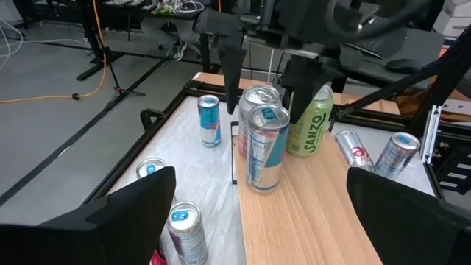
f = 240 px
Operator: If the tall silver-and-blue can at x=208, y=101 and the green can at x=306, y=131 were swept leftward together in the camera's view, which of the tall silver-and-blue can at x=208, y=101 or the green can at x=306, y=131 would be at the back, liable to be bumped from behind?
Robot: the green can
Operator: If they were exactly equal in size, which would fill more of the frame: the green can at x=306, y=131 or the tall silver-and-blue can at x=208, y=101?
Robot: the green can
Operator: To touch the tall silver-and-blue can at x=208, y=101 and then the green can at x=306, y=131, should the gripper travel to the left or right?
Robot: right
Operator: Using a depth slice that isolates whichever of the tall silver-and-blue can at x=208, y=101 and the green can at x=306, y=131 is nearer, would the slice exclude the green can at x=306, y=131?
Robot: no
